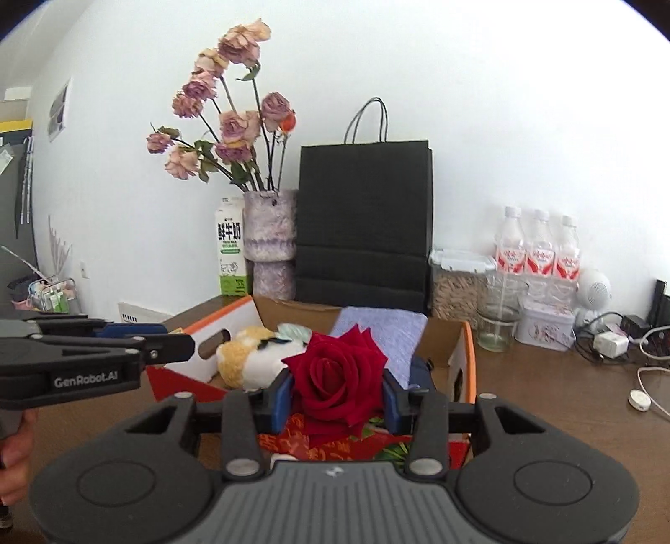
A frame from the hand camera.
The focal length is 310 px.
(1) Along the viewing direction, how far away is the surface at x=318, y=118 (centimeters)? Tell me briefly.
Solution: Roughly 62.0 cm.
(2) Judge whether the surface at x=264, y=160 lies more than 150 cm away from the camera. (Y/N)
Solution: N.
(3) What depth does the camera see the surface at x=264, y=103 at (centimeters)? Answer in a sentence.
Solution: It's about 46.5 cm away.
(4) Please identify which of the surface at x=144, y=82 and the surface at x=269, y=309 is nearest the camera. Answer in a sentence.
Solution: The surface at x=269, y=309 is closer to the camera.
